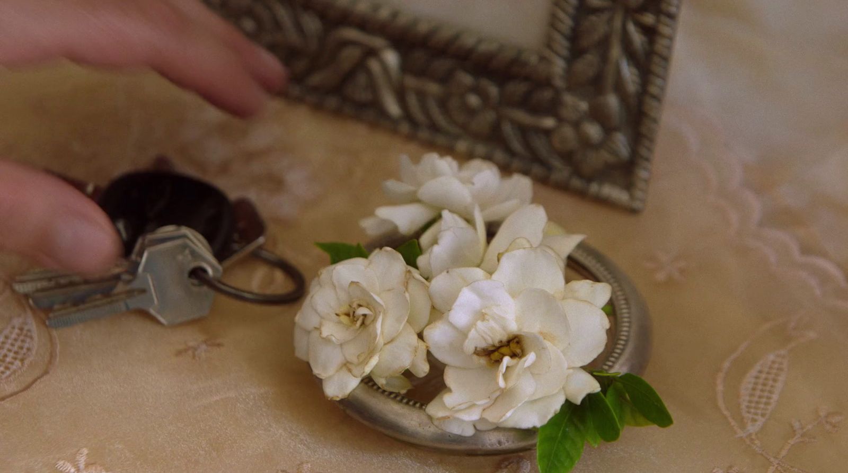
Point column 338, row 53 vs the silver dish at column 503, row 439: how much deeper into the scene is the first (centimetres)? 13.8cm.
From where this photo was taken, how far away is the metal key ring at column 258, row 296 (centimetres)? 39.9cm.
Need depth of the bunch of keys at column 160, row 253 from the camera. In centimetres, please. 39.7cm.
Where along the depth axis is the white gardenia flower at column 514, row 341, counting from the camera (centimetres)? 33.9cm.
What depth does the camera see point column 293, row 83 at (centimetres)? 51.3cm.
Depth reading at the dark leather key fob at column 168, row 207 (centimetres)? 43.0cm.
